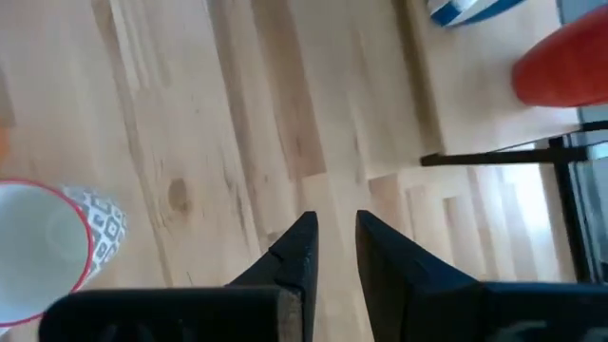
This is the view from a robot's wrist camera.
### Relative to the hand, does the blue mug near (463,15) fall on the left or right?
right

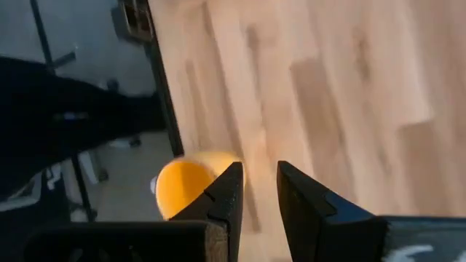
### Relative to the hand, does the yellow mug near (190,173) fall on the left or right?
left

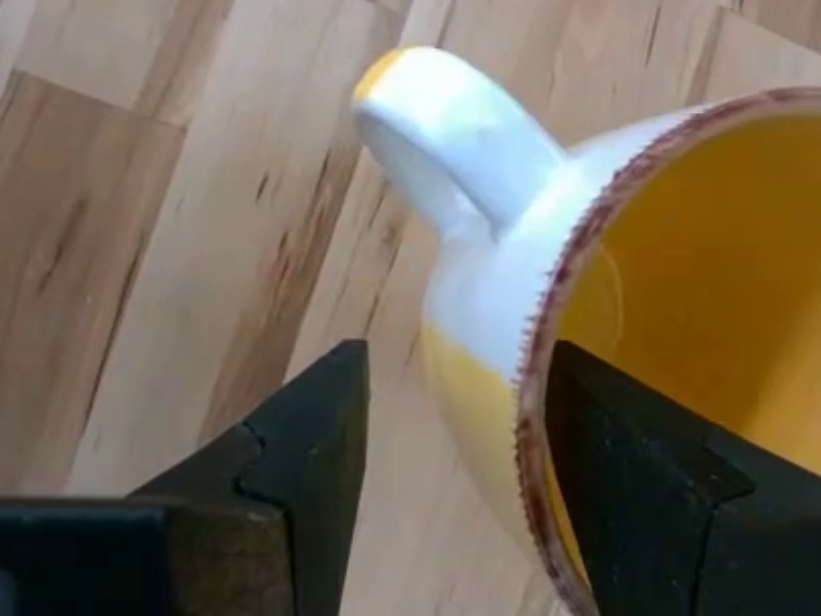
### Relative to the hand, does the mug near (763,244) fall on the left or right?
right

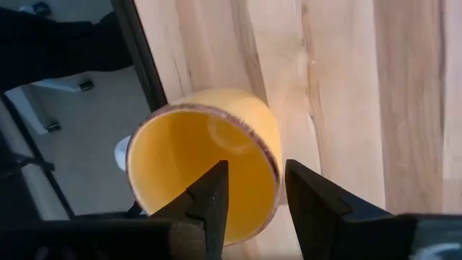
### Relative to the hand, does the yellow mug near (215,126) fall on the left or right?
left

